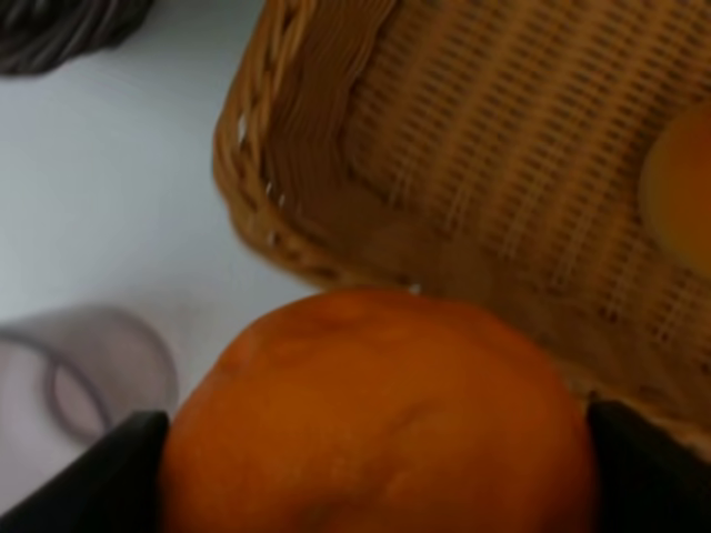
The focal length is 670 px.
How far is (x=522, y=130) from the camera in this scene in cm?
26.6

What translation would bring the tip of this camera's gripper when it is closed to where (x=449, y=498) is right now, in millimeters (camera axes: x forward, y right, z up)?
(-33, 8, 2)

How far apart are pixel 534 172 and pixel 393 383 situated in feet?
0.646

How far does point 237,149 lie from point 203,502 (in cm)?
13.2

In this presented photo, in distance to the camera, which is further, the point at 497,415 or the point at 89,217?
the point at 89,217

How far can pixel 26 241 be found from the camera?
259 millimetres

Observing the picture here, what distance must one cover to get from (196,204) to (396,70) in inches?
3.70

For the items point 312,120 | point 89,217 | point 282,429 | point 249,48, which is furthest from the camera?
point 89,217

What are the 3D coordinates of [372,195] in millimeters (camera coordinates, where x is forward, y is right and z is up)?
(261, 8, 30)

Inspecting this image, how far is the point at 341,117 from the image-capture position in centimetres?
25.1

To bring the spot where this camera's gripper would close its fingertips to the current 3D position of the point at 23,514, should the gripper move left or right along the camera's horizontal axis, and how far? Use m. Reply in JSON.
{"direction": "left", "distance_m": 0.046}

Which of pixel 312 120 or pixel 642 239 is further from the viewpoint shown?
pixel 642 239

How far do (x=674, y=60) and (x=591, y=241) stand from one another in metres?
0.079

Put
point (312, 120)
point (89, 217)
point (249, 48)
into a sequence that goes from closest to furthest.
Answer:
point (249, 48)
point (312, 120)
point (89, 217)

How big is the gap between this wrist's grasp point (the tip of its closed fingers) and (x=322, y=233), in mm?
101

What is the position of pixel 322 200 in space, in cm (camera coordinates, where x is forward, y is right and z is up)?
(23.0, -1.1, 2.5)

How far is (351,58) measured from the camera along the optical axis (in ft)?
0.792

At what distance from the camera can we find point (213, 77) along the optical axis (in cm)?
26.2

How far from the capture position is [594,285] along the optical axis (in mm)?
272

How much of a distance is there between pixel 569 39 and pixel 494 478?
0.223 meters

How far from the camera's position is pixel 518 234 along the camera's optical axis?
0.879ft

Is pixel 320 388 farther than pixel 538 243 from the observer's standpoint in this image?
No

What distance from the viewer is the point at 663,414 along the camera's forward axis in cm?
21.9

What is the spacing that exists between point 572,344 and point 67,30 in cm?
18.6

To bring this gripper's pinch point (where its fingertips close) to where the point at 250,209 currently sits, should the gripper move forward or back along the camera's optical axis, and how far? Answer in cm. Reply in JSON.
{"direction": "forward", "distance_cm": 8.1}

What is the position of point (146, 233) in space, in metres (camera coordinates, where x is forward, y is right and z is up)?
(0.263, -0.081, 0.015)

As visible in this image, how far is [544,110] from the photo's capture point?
0.876 feet
